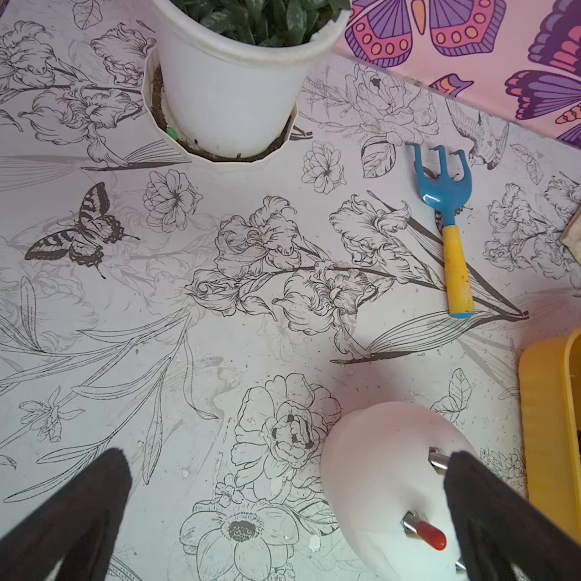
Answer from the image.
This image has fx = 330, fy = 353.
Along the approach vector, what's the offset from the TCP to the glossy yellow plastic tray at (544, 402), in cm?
Roughly 18.8 cm.
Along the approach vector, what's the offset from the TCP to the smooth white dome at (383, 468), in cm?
Roughly 8.1 cm.
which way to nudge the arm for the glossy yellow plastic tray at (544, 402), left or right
Right.
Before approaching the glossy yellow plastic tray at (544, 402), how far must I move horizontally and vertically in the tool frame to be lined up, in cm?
Right by 26.6 cm, then down by 16.7 cm.
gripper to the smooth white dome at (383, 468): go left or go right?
Right.
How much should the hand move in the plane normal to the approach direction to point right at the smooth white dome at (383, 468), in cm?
Right by 6.3 cm, then down by 11.4 cm.
